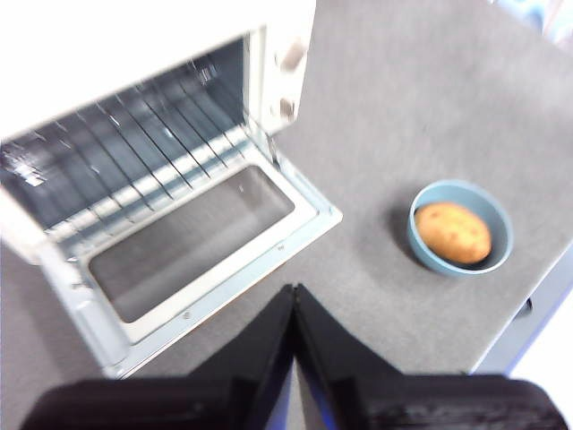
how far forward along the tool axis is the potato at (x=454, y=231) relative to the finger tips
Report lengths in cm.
around 33.4 centimetres
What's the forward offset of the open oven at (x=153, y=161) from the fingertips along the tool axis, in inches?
around 15.0 inches
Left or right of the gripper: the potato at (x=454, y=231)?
right
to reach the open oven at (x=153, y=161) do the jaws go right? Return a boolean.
false
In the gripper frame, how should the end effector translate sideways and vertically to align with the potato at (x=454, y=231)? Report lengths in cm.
right: 18.7 centimetres / down: 11.3 centimetres
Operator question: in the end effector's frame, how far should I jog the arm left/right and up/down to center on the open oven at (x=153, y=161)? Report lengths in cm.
left: 17.1 centimetres / down: 4.1 centimetres
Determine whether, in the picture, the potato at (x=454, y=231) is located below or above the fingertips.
above
